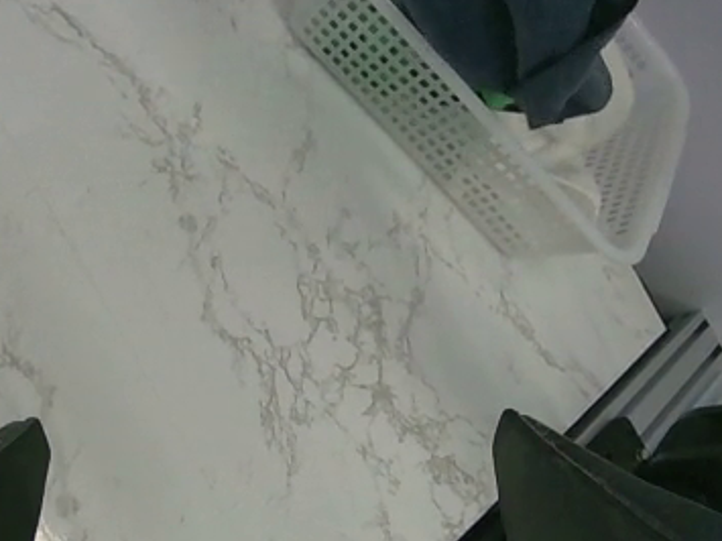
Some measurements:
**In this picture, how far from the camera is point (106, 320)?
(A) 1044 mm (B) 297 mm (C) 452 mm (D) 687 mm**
C

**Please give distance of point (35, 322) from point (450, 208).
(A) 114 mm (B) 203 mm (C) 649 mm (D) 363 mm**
D

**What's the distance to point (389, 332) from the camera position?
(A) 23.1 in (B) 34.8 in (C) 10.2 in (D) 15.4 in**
A

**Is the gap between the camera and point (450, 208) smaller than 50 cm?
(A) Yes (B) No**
B

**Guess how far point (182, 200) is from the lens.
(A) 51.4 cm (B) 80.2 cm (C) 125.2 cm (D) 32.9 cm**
A

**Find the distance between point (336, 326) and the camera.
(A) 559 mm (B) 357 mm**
A

